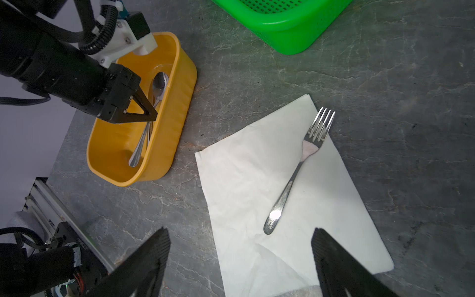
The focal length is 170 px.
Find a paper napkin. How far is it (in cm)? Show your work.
Pixel: (244, 180)
Edges: (216, 248), (352, 180)
Size in pixels = sqrt((352 - 216)**2 + (248 - 180)**2) = 152 px
Physical size ~ 19.5 cm
Distance from the camera = focal length * physical size / size in pixels = 170 * 19.5 / 152 = 21.8 cm
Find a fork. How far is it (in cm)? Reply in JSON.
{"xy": [296, 174], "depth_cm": 21.3}
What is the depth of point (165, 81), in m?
0.310
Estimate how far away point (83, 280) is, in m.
0.319
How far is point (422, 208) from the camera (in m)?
0.166
